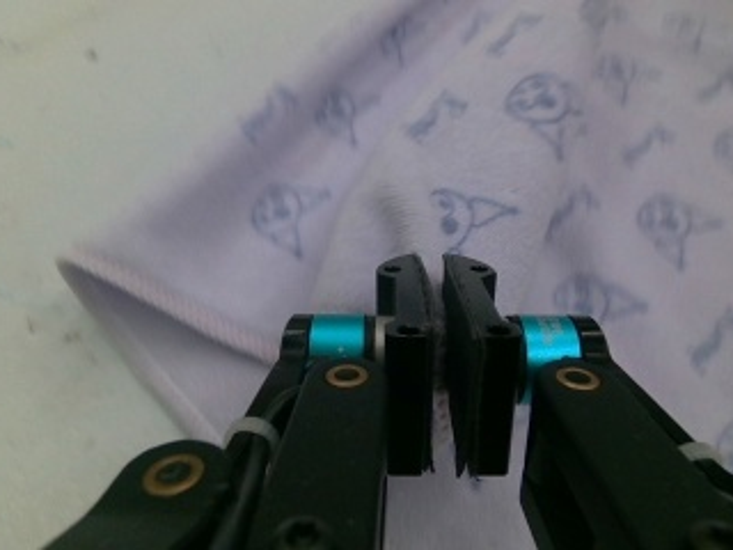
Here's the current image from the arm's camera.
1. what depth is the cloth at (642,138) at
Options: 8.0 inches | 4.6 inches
8.0 inches
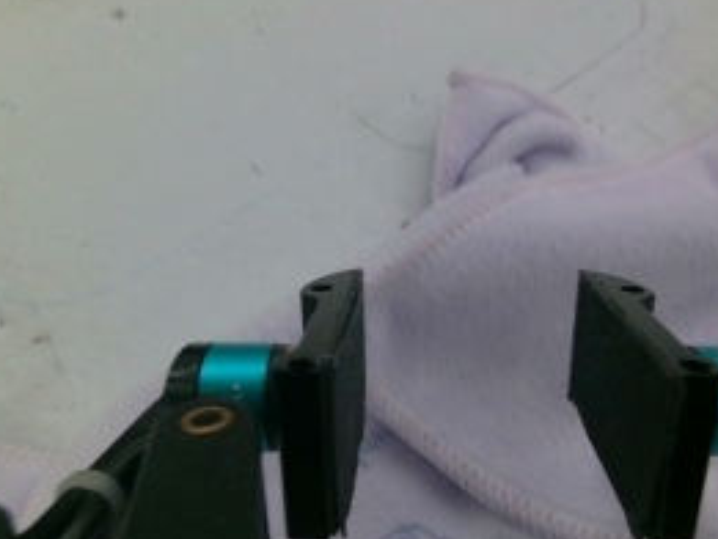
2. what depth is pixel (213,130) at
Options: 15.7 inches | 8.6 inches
8.6 inches
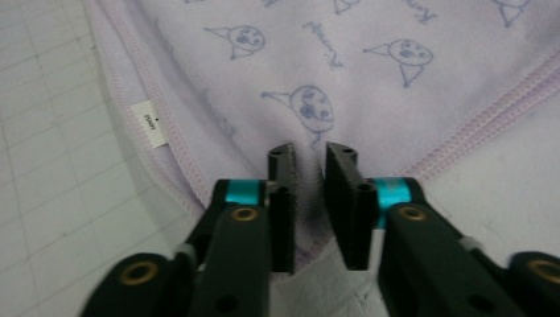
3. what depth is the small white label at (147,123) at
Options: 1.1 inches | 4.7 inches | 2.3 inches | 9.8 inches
4.7 inches
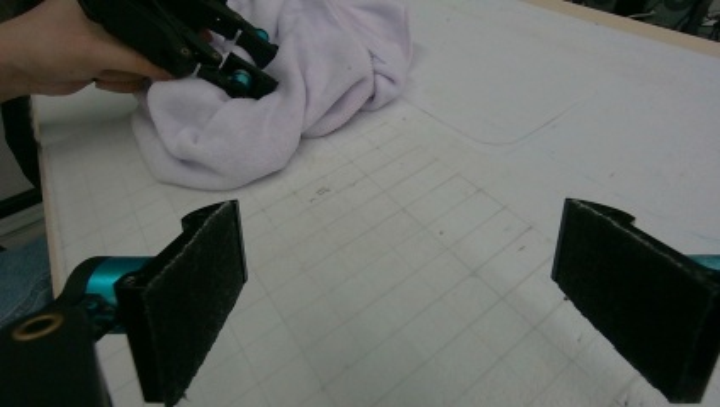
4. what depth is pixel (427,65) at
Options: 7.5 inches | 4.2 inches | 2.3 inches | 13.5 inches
13.5 inches
